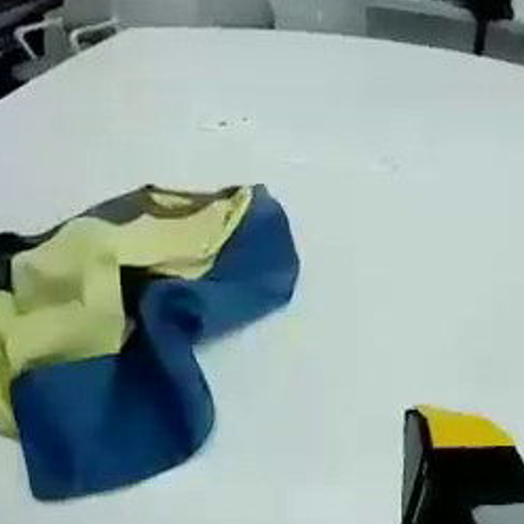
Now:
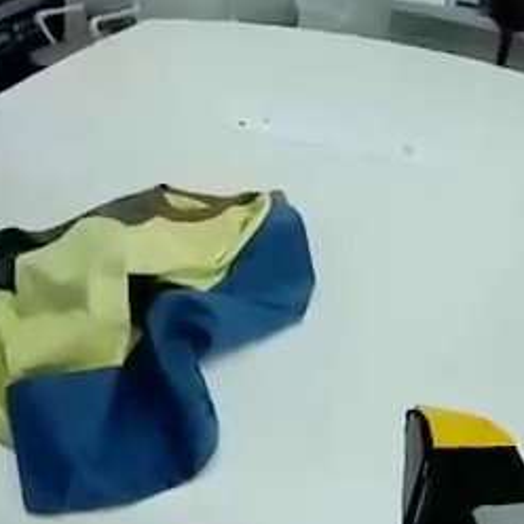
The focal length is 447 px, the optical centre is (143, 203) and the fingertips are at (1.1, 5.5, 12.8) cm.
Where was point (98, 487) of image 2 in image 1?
[101, 469]
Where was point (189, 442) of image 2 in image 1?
[186, 422]
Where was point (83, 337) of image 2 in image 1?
[80, 327]
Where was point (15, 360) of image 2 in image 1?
[16, 354]
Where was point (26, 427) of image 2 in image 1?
[29, 417]
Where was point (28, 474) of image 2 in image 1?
[33, 462]
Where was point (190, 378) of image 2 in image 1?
[184, 361]
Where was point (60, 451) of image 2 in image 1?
[63, 437]
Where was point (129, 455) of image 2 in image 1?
[129, 437]
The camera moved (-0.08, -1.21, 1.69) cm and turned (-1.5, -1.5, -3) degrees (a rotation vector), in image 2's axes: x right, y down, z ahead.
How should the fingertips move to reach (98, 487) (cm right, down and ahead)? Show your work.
Match in image 1: (101, 469)
Lens distortion: too large to triangulate
Estimated depth: about 22.4 cm
Right of the camera: about -2.7 cm
Down from the camera: about 16.7 cm
Offset = (right, down, depth) - fingertips = (-2.7, 16.7, 22.4) - (1.1, 5.5, 12.8) = (-3.8, 11.2, 9.6) cm
Between the fingers? no
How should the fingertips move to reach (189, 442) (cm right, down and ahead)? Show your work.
Match in image 1: (186, 422)
Lens distortion: too large to triangulate
Estimated depth: about 23.8 cm
Right of the camera: about 2.7 cm
Down from the camera: about 14.2 cm
Offset = (right, down, depth) - fingertips = (2.7, 14.2, 23.8) - (1.1, 5.5, 12.8) = (1.6, 8.7, 11.0) cm
Between the fingers? no
